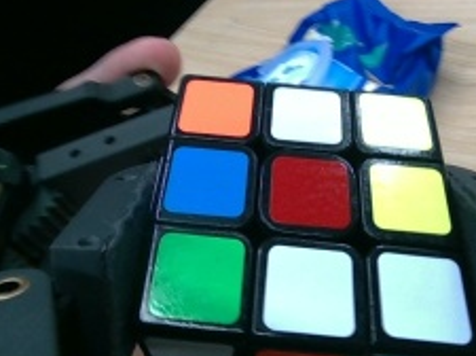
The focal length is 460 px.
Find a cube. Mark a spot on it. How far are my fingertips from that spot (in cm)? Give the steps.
Where the fingertips would meet: pixel (293, 193), depth: about 11.2 cm
Cube: pixel (307, 193), depth: about 8.2 cm
Ahead = object depth - fingertip depth = 8.2 - 11.2 = -3.0 cm
Right of the fingertips: about 0.0 cm
Down from the fingertips: about -0.2 cm
Straight-line distance = sqrt(ahead^2 + right^2 + down^2) = sqrt((-3.0)^2 + 0.0^2 + (-0.2)^2) = 3.0 cm
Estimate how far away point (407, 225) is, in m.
0.08
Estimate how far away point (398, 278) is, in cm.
7.6
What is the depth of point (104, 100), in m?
0.13
